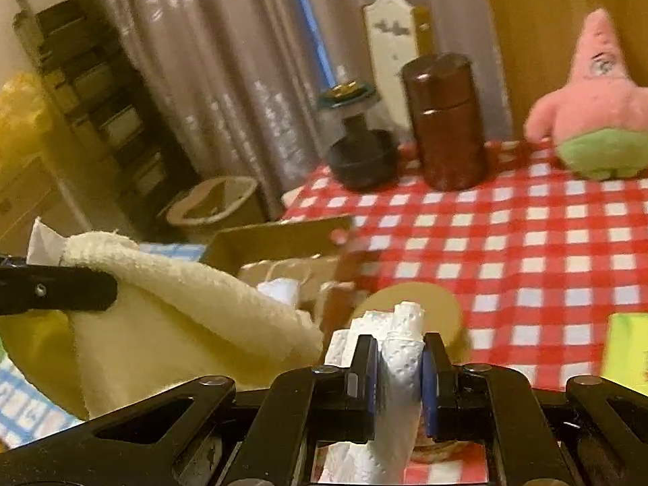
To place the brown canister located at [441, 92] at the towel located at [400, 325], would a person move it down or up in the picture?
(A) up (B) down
B
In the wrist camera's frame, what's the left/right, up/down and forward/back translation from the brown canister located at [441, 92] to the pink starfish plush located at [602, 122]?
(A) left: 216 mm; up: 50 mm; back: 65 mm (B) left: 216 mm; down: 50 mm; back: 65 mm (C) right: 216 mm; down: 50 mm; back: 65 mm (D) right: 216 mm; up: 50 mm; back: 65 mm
C
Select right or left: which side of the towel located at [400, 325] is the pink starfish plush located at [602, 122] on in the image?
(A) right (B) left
A
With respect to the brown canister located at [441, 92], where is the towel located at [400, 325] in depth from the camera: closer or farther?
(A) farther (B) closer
B
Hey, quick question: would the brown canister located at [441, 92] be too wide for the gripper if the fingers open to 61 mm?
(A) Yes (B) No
A
